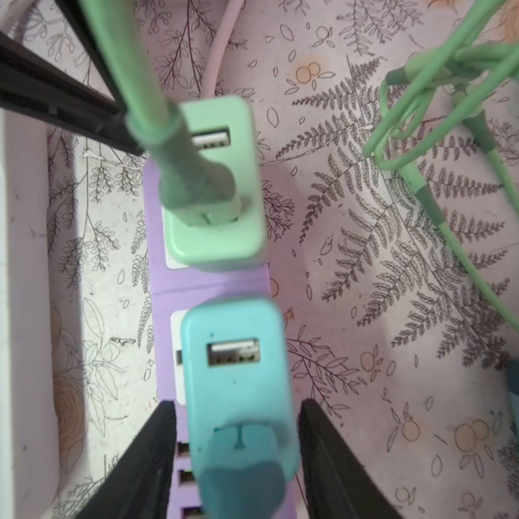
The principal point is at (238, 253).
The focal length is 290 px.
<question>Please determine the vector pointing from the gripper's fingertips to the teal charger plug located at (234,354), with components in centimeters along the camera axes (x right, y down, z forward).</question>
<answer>(0.1, -2.8, -2.5)</answer>
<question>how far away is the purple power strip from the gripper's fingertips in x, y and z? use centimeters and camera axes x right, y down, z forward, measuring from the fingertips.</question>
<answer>(-2.0, -3.7, 2.1)</answer>
